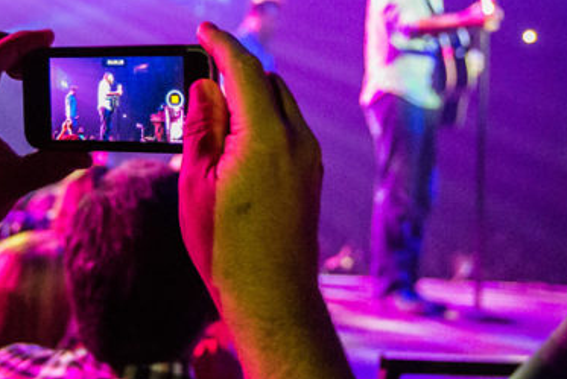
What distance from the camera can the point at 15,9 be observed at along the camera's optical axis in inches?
414

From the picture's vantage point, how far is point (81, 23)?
33.6ft

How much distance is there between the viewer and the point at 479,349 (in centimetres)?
402

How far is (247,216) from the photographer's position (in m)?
0.63

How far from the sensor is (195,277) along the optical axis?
1296 mm

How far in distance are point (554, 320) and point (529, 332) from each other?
557mm

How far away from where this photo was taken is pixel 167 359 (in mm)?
1283

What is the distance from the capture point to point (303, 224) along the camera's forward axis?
2.08 feet

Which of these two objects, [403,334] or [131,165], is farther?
[403,334]

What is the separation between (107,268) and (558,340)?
0.76 meters

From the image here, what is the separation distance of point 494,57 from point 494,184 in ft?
4.52

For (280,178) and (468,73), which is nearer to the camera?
(280,178)

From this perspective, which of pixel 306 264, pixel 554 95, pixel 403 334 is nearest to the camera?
pixel 306 264

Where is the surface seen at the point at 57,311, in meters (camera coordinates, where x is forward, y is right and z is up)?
(2.09, -0.63, -0.34)

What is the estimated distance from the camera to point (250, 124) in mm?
654

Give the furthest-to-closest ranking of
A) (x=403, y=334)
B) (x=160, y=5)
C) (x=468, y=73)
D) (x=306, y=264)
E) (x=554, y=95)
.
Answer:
1. (x=160, y=5)
2. (x=554, y=95)
3. (x=468, y=73)
4. (x=403, y=334)
5. (x=306, y=264)

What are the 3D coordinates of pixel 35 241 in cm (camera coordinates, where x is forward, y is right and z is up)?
(223, -74, -15)

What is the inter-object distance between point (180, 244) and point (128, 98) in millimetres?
358

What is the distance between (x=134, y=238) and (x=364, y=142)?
24.9 ft

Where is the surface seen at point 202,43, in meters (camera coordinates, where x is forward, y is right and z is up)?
(0.75, -0.08, 0.14)

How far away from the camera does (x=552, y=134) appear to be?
27.1 ft

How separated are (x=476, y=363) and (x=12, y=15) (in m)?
10.1
